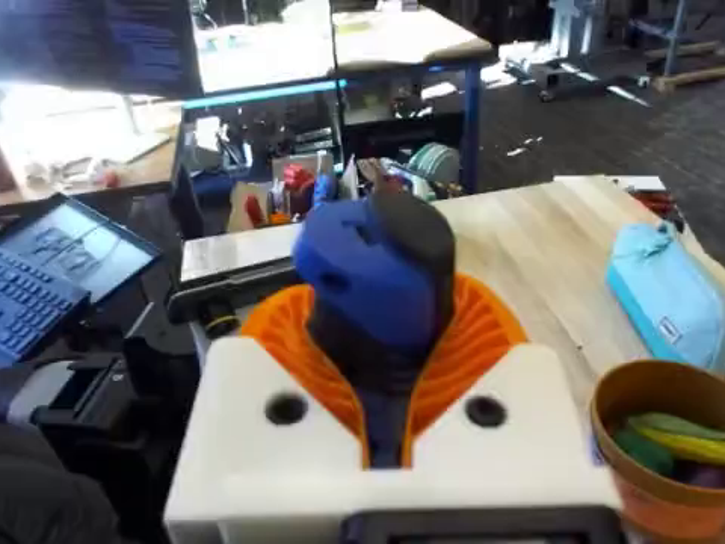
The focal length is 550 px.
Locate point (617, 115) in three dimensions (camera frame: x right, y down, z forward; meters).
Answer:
(1.621, -0.998, 3.485)

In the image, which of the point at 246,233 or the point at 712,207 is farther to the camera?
the point at 712,207

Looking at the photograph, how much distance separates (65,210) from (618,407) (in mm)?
955

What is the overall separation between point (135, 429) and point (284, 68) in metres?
2.028

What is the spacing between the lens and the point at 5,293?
0.856m

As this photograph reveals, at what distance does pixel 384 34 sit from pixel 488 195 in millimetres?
1682

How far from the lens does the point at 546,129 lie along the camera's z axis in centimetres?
337.7

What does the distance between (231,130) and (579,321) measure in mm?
2550

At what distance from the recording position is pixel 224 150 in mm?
2944

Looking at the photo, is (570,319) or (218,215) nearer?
(570,319)

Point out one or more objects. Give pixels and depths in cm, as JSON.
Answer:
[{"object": "light-blue pouch", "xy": [671, 309], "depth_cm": 67.1}]

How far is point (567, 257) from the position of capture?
34.59 inches

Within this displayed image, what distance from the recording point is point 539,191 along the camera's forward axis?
1.079 metres

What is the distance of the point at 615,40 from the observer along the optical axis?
4326mm

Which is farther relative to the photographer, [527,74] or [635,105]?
[527,74]

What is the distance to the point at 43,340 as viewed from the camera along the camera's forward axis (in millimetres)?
795

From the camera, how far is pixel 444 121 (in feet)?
6.976

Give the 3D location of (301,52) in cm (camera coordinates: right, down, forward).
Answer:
(-26.6, -95.8, 239.3)
